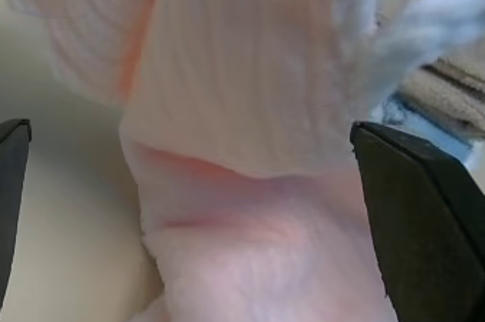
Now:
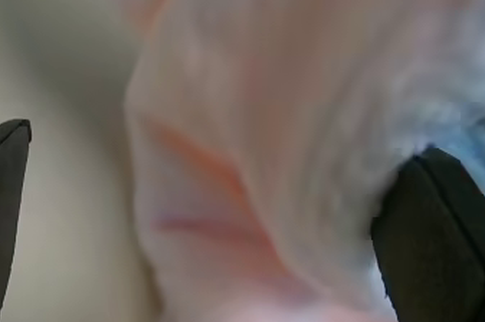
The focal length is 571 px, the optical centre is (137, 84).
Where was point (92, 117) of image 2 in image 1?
hidden
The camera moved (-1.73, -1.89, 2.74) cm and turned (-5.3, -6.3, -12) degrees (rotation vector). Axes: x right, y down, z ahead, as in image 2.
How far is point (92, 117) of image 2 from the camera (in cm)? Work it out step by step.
Match in image 1: hidden, so can't triangulate
Depth by eye ~ 24.3 cm
